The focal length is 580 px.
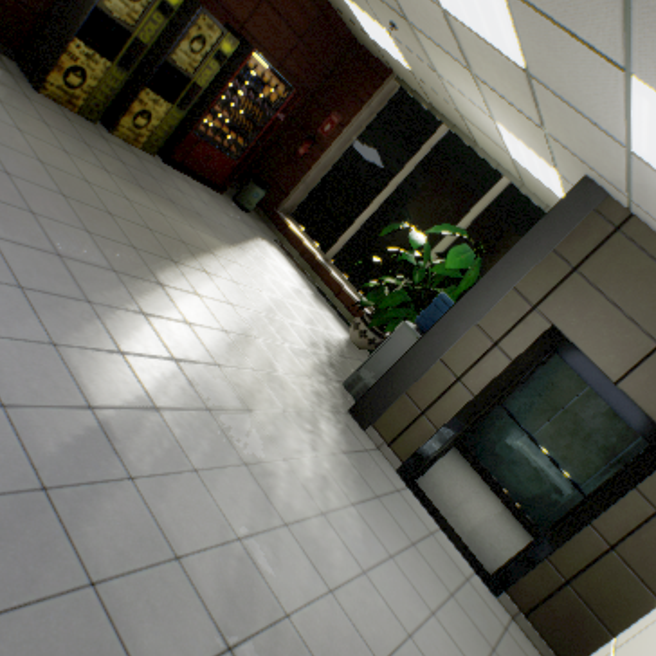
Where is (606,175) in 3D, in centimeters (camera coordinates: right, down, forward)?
(238, -128, 485)

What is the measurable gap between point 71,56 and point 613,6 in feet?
19.7

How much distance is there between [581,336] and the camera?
16.9ft

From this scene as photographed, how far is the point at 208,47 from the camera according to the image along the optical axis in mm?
7624

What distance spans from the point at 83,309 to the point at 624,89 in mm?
3662

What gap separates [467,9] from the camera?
4.38 meters

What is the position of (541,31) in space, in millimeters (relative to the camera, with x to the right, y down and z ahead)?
(1333, -1829, 3606)

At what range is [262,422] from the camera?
15.0 feet

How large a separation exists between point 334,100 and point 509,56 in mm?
6060

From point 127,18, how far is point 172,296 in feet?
12.1

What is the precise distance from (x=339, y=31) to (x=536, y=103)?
5.81m

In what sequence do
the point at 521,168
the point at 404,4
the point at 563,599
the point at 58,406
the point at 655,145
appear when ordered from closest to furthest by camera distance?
the point at 58,406
the point at 655,145
the point at 563,599
the point at 404,4
the point at 521,168

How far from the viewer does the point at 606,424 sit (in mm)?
7203

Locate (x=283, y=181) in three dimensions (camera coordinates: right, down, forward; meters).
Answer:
(-0.75, -2.56, 10.36)

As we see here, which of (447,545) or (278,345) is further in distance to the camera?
(278,345)

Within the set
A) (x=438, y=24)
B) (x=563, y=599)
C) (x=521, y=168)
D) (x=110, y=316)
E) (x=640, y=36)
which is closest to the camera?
(x=640, y=36)

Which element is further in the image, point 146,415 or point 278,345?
point 278,345

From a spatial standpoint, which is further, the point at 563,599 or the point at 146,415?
the point at 563,599

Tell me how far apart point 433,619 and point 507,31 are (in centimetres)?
423

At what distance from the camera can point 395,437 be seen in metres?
5.86

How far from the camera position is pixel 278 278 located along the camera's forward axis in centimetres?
822

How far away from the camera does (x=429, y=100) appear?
29.3ft

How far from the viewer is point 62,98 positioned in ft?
22.9
